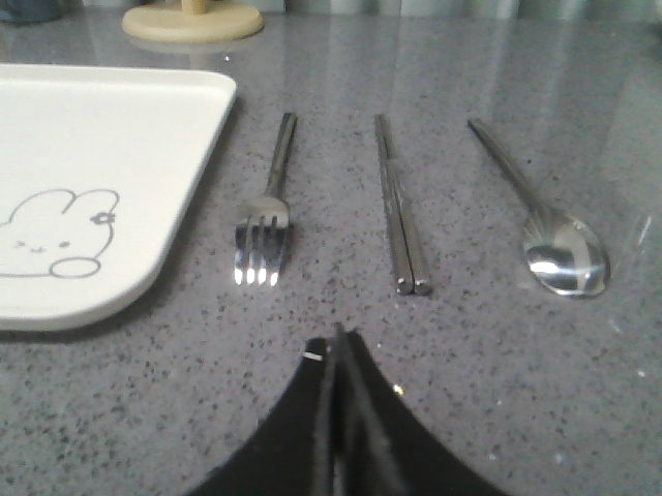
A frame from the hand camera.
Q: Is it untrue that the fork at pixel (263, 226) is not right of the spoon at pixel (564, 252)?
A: no
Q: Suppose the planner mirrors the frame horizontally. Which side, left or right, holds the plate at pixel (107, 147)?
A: right
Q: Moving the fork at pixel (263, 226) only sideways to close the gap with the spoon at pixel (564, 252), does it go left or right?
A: right
